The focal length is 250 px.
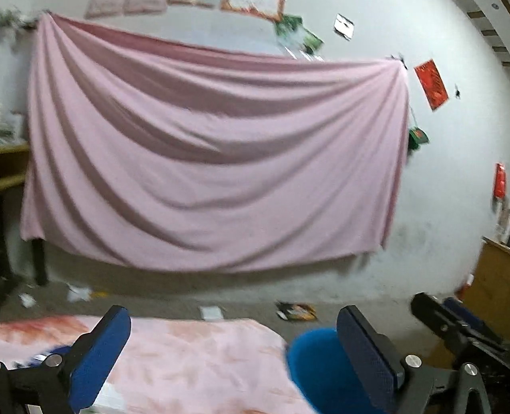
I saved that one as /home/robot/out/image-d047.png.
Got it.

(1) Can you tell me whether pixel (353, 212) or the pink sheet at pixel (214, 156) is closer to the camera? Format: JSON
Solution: {"estimate": "pink sheet at pixel (214, 156)"}
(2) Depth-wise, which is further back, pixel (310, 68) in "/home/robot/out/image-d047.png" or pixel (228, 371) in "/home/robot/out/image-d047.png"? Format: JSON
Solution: {"estimate": "pixel (310, 68) in \"/home/robot/out/image-d047.png\""}
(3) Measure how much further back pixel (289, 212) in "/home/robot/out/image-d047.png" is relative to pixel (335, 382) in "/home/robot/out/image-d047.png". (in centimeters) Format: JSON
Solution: {"estimate_cm": 67.7}
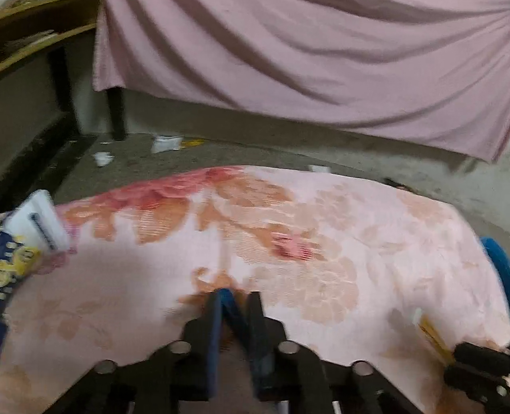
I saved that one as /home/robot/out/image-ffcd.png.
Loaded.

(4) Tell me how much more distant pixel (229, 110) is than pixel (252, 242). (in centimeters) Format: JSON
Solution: {"estimate_cm": 82.4}
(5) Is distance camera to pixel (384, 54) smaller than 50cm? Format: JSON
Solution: {"estimate": false}
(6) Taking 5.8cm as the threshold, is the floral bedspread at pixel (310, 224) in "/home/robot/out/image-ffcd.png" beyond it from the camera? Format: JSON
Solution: {"estimate": true}
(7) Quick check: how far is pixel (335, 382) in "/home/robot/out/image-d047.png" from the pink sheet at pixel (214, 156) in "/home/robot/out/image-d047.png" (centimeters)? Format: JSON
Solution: {"estimate_cm": 87.4}
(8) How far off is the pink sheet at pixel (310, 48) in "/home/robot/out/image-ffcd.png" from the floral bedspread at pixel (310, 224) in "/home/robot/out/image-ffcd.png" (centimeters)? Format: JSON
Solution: {"estimate_cm": 77.0}
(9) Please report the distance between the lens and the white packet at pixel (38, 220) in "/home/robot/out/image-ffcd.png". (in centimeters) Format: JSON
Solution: {"estimate_cm": 9.3}
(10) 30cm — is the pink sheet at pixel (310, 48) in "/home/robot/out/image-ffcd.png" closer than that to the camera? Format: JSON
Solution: {"estimate": false}
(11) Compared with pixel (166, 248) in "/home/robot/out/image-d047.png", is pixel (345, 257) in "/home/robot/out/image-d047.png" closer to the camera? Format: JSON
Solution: {"estimate": false}
